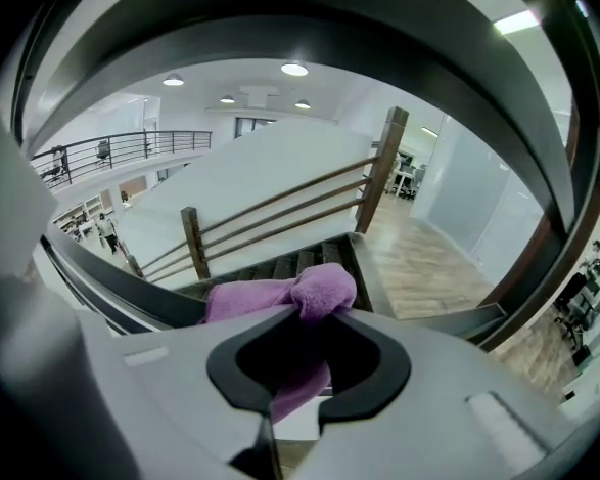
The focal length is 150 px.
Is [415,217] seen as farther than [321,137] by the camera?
Yes

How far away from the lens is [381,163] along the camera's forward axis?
1.151 m

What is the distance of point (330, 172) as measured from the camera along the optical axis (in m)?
1.348

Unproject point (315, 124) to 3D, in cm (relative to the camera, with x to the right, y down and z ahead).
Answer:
(12.2, -103.6, 116.2)

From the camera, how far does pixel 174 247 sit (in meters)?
2.037

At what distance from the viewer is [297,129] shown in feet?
3.941

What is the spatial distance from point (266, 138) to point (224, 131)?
7232mm

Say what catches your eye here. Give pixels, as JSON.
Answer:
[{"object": "rail", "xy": [105, 284]}, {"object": "purple cloth", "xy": [288, 296]}]

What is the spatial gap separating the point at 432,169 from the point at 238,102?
7.183 meters

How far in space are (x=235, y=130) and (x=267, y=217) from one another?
23.814 ft

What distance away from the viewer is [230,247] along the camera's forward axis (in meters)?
1.902

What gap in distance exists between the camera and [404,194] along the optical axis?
13.506 feet

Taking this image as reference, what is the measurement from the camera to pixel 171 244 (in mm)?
2023

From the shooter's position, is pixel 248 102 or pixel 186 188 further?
pixel 248 102

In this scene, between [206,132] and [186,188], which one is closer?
[186,188]

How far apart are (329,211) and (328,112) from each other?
5.963 metres

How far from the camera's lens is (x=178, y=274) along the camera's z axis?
228.5 cm

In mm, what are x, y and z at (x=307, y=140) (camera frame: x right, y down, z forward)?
(53, -904, 1240)
